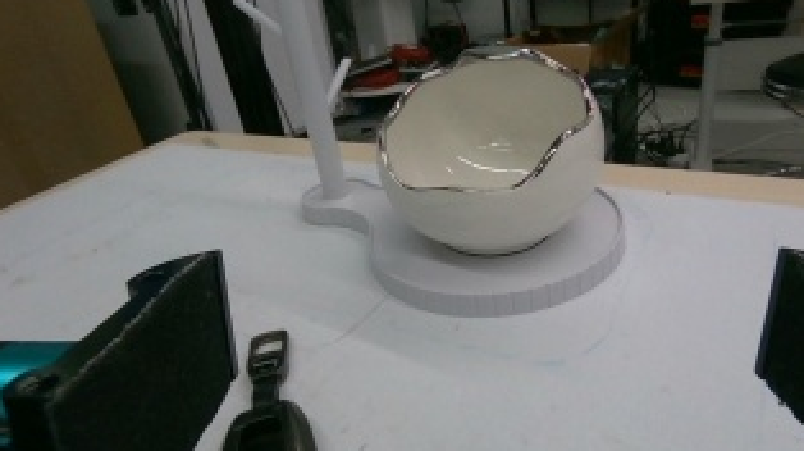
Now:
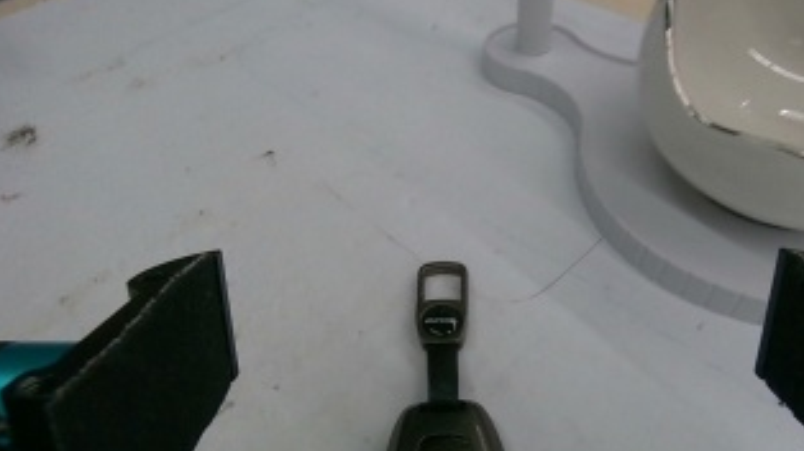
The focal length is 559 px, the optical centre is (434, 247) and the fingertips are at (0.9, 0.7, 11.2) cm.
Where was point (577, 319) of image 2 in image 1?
[371, 344]
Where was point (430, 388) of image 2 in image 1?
[254, 403]
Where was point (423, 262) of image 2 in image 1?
[255, 335]
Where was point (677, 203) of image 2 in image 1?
[434, 258]
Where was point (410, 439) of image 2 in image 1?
[235, 429]
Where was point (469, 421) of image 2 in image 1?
[280, 408]
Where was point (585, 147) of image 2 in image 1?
[371, 241]
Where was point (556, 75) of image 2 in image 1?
[352, 205]
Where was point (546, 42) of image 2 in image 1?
[344, 189]
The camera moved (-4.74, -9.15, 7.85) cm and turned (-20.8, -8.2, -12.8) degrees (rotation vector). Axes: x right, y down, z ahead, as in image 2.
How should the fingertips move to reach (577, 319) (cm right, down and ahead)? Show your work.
Same point in image 1: (371, 344)
Lens distortion: small
Corrected for the turn = (371, 344) rotated by (20.8, 8.2, 12.8) degrees = (454, 133)
Disparity in y = 133 - 319 = -186 px
Pixels from centre = 133 - 247 = -114 px
Depth = (focal length * move down - pixels from centre * move ahead) / disparity = (559 * (-9.15) - (-114) * 7.85) / (-186) = (-5114.85 - (-894.9)) / (-186) = -4219.95 / (-186) = 22.7 cm
Right of the camera = (x - centre x) * depth / focal length = (577 - 434) * 22.7 / 559 = 5.8 cm
Down from the camera = (y - centre y) * depth / focal length = (319 - 247) * 22.7 / 559 = 2.9 cm
From the fingertips = (right, down, depth) - fingertips = (5.8, 2.9, 22.7) - (0.9, 0.7, 11.2) = (4.9, 2.2, 11.5) cm
Between the fingers? no
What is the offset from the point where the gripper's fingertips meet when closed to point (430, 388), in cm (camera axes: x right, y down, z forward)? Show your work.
Same point in image 1: (254, 403)
Lens distortion: small
Corrected for the turn = (254, 403) rotated by (20.8, 8.2, 12.8) degrees = (336, 163)
Disparity in y = 163 - 388 = -225 px
Pixels from centre = 163 - 247 = -84 px
Depth = (focal length * move down - pixels from centre * move ahead) / disparity = (559 * (-9.15) - (-84) * 7.85) / (-225) = (-5114.85 - (-659.4)) / (-225) = -4455.45 / (-225) = 19.8 cm
Right of the camera = (x - centre x) * depth / focal length = (430 - 434) * 19.8 / 559 = -0.1 cm
Down from the camera = (y - centre y) * depth / focal length = (388 - 247) * 19.8 / 559 = 5.0 cm
From the fingertips = (right, down, depth) - fingertips = (-0.1, 5.0, 19.8) - (0.9, 0.7, 11.2) = (-1.0, 4.3, 8.6) cm
Between the fingers? no
